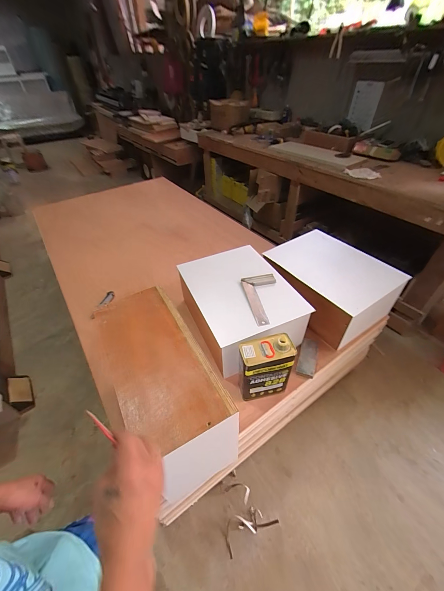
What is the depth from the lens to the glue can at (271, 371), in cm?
87.4
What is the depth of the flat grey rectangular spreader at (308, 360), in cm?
102.9
